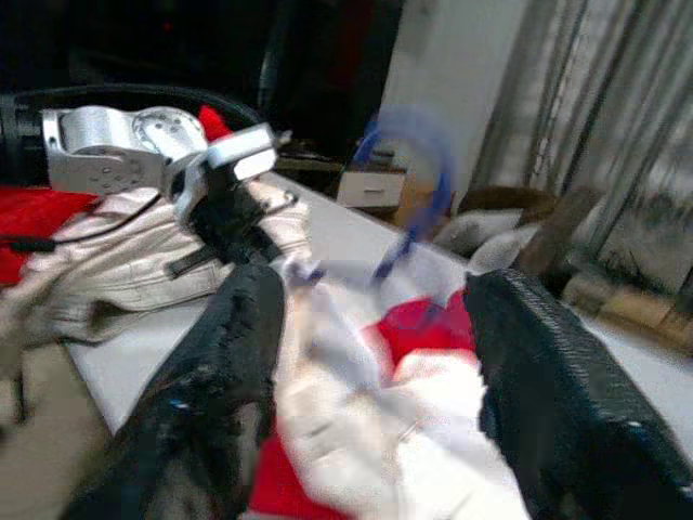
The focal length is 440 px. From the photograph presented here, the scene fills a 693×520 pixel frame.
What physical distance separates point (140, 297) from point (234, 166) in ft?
0.849

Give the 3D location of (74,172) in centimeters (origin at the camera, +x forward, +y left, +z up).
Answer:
(33.3, 20.6, 6.2)

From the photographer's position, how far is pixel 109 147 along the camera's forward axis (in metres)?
0.330

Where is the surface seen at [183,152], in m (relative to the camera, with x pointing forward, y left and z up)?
(0.357, 0.131, 0.083)

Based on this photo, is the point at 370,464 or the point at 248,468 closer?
the point at 248,468

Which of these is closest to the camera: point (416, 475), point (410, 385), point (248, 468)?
point (248, 468)

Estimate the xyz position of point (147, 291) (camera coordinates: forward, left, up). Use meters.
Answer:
(0.501, 0.225, -0.042)

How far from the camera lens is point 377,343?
500 mm

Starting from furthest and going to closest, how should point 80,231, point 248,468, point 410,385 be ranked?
point 80,231 → point 410,385 → point 248,468

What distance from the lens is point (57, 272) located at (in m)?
0.472

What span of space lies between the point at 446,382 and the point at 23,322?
42.5 centimetres

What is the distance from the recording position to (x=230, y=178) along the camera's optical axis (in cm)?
31.4

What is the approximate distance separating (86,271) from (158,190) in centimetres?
16.2

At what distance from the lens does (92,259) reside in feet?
1.572

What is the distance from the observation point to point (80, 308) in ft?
1.407

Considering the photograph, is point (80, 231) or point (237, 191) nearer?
point (237, 191)

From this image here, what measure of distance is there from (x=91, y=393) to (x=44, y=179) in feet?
0.584

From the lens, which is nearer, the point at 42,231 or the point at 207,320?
the point at 207,320

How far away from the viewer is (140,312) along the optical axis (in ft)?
1.581

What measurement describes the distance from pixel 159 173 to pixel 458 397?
0.320 metres

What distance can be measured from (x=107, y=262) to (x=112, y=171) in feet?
0.552

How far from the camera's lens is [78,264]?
0.476m

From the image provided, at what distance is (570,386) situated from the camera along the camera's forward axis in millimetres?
62
